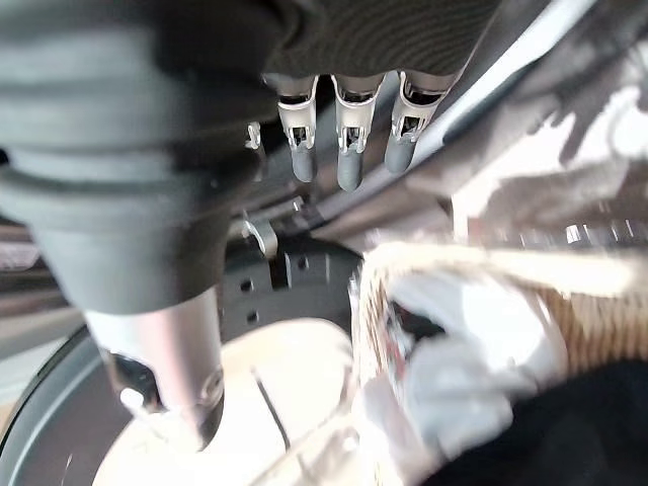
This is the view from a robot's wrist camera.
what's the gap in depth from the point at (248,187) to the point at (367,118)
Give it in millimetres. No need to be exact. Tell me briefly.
87 millimeters behind.
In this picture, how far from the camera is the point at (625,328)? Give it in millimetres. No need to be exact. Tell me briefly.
172 millimeters or so.
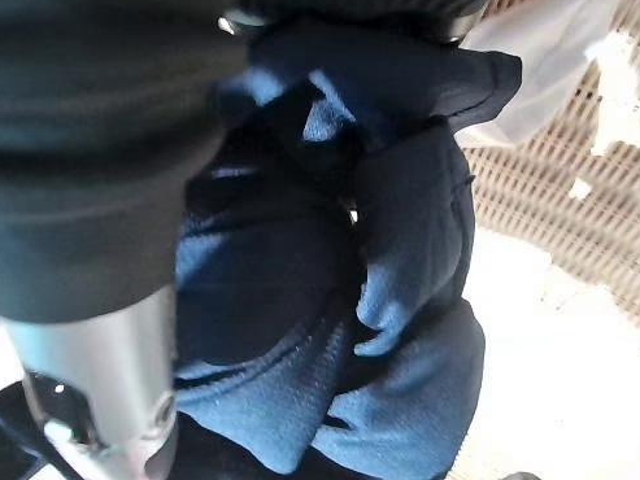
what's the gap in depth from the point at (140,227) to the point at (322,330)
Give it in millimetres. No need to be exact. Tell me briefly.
24 millimeters behind.
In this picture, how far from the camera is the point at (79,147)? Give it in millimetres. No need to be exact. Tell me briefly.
51 millimeters or so.
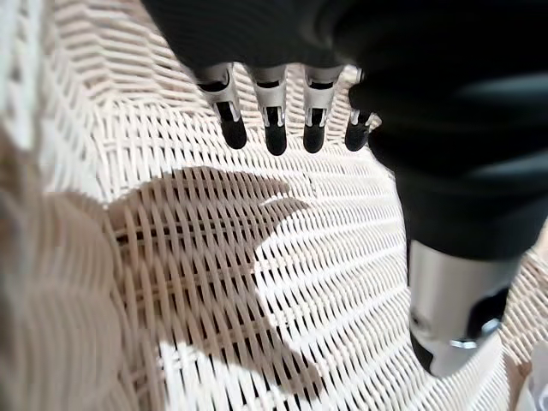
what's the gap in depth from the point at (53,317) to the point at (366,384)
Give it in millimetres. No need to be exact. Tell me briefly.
87 millimeters behind.
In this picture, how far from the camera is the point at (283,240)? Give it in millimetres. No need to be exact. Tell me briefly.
197 millimeters or so.
